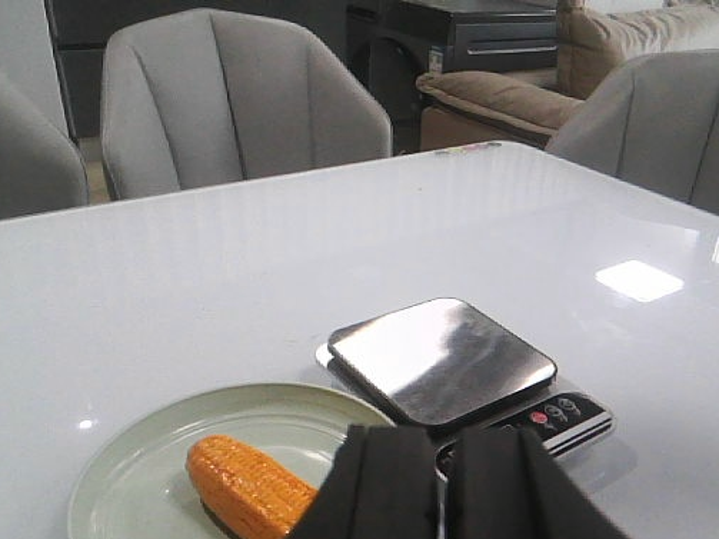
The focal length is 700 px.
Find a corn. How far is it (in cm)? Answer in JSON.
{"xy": [248, 493], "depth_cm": 38.6}
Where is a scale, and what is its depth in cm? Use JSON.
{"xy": [442, 362], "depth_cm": 52.6}
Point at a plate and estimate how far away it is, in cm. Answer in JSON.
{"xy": [132, 536], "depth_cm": 39.8}
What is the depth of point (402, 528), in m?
0.085
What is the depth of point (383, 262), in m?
0.760
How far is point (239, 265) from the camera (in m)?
0.731
